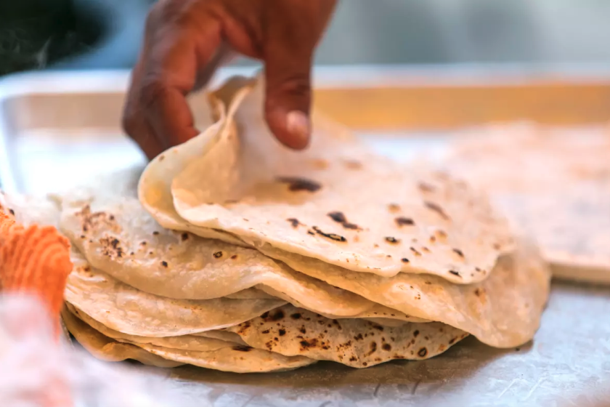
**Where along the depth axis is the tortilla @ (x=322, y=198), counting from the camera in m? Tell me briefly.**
Maybe 0.484 m.

